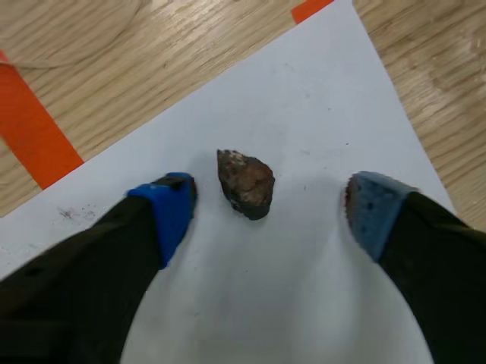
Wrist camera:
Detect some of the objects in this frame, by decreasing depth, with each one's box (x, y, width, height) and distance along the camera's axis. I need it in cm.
white paper sheet: [0, 1, 452, 363]; 11.6 cm
orange tape strip: [0, 65, 84, 124]; 10.9 cm
beige string: [0, 0, 144, 69]; 10.6 cm
brown rock: [217, 150, 58, 70]; 9.8 cm

